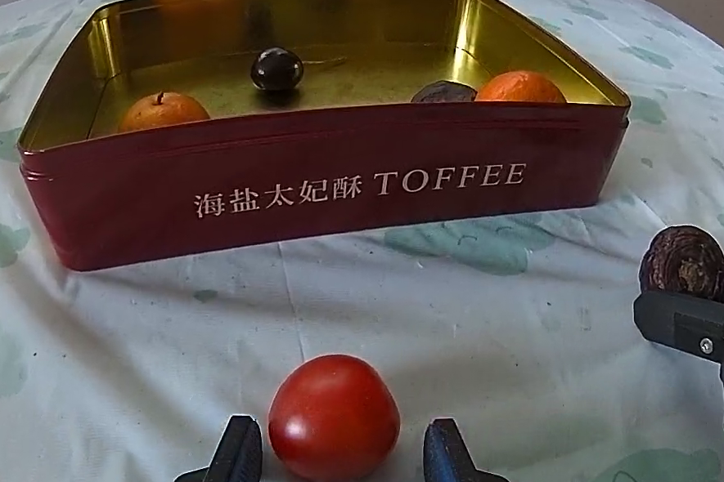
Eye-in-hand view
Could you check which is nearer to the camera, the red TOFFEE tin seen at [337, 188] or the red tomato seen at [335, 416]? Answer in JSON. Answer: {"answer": "red tomato"}
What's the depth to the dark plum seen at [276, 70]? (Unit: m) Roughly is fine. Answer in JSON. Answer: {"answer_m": 0.24}
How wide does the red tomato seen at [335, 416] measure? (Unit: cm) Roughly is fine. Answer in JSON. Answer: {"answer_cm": 3}
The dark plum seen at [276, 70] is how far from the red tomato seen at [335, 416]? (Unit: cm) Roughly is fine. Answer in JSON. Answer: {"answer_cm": 20}
